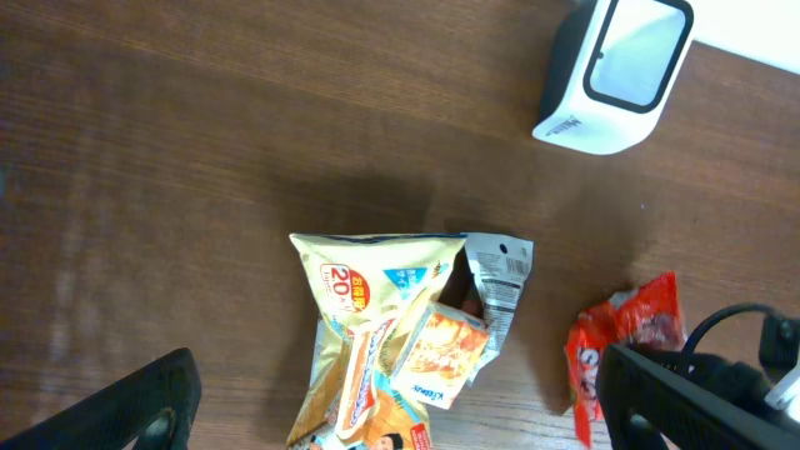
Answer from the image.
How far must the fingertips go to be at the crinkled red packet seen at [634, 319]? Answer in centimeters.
Around 33.7 cm
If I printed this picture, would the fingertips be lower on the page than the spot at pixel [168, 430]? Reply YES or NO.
NO
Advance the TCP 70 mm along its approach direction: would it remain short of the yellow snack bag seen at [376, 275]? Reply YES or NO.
YES
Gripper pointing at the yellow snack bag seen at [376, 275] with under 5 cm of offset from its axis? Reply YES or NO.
NO
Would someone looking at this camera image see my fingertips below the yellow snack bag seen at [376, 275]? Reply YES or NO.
YES
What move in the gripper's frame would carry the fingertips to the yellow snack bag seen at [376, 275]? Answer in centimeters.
1.7 cm left / 8.4 cm down / 16.9 cm forward
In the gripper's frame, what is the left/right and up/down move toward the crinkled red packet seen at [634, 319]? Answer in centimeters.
20.6 cm right / 15.9 cm down
